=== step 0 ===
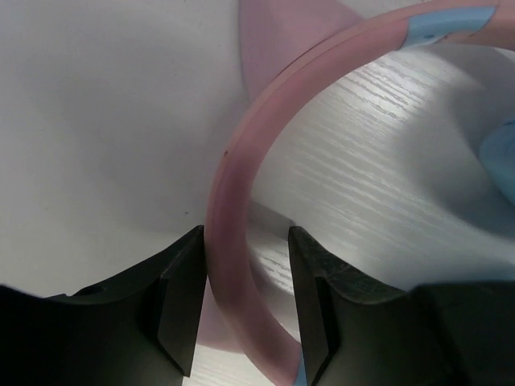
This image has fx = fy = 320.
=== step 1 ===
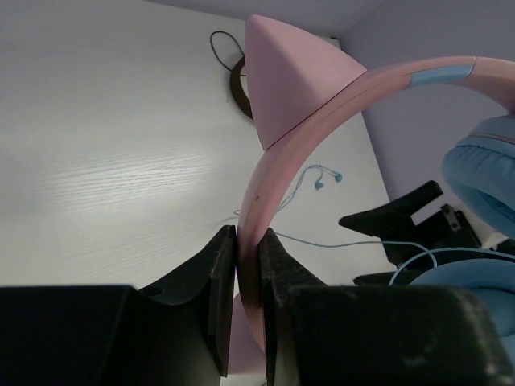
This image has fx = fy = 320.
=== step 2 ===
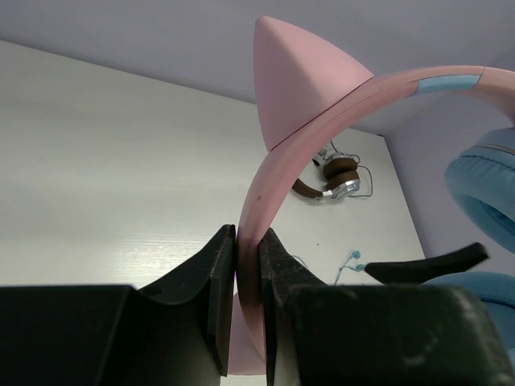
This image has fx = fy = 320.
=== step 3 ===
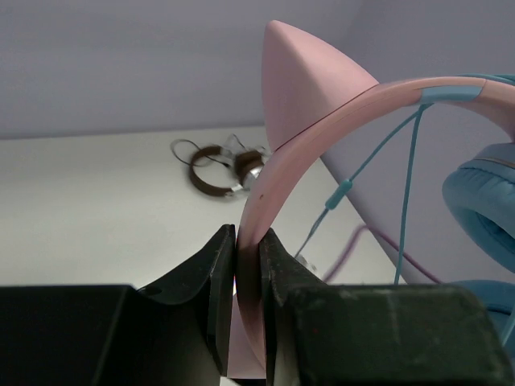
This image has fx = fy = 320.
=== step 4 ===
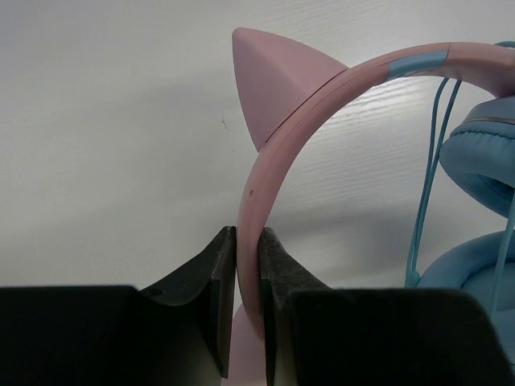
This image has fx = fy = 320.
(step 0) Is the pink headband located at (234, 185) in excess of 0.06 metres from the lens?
Yes.
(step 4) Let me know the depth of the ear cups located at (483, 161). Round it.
Its depth is about 0.13 metres.
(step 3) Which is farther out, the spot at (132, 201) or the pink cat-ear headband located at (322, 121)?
The spot at (132, 201), it's more distant.
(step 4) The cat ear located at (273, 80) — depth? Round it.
Roughly 0.12 metres from the viewpoint.
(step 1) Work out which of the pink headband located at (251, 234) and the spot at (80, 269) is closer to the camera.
The pink headband located at (251, 234), by the look of it.
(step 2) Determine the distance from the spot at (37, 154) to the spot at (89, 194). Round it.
Roughly 0.09 metres.
